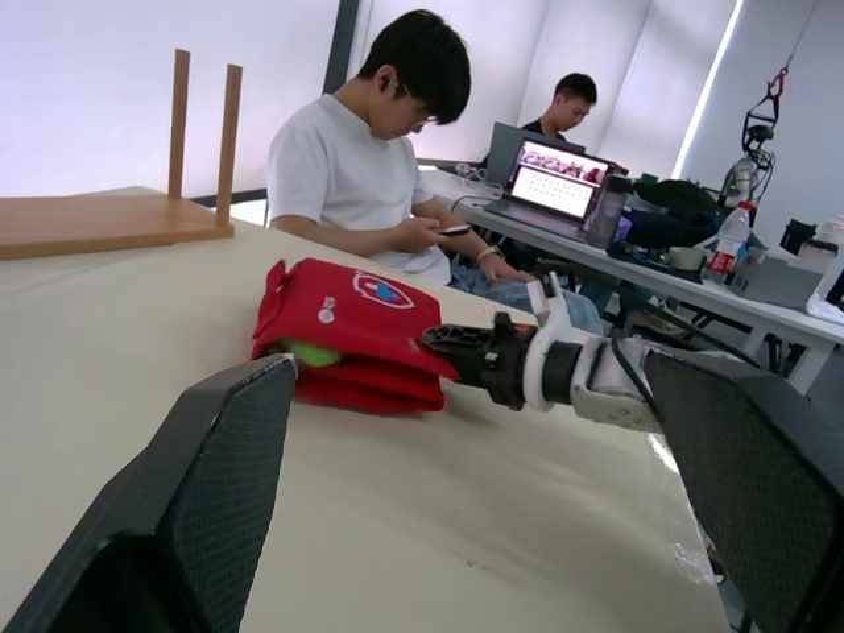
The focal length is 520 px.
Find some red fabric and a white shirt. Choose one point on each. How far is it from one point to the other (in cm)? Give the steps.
Red fabric: pixel (371, 317), depth: about 41.8 cm
White shirt: pixel (338, 177), depth: about 96.9 cm
Gap across the image: about 29.2 cm
Depth gap = 96.9 - 41.8 = 55.1 cm
Straight-line distance = sqrt(gap across the image^2 + depth gap^2) = sqrt(29.2^2 + 55.1^2) = 62.4 cm
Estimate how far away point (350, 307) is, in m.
0.42
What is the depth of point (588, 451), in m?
0.41
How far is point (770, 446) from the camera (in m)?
0.07
